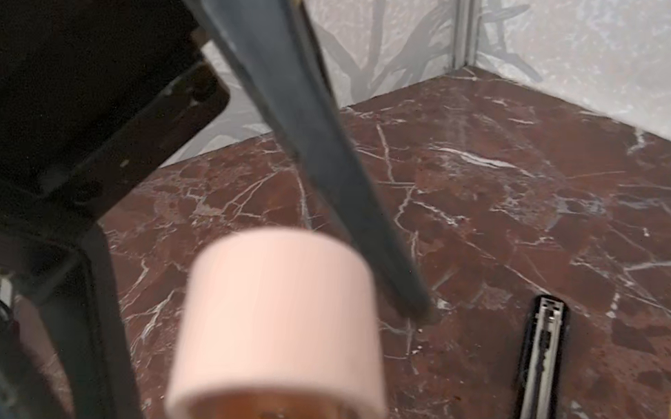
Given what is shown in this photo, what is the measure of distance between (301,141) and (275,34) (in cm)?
1.4

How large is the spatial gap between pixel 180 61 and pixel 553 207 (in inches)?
18.03

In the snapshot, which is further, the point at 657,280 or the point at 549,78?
the point at 549,78

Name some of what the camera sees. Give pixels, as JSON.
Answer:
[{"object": "small pink stapler", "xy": [276, 317]}]

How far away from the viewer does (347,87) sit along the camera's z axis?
0.777m

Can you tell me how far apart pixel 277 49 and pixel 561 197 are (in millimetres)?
497

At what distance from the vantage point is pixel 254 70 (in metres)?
0.062

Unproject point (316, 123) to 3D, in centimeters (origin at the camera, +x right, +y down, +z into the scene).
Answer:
(-0.3, -1.1, 6.2)

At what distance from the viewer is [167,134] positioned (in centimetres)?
11.9

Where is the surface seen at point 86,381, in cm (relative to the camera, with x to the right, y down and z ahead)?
(-4.9, 3.2, 8.6)

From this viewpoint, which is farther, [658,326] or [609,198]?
[609,198]

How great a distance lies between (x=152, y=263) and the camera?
455 mm

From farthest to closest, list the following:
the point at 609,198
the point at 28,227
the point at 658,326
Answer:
the point at 609,198 → the point at 658,326 → the point at 28,227

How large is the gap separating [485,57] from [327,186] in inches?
32.66

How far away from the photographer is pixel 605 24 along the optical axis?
636mm

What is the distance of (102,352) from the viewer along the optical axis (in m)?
0.090

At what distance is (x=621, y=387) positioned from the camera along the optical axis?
0.335m

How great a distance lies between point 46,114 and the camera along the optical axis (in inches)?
3.78
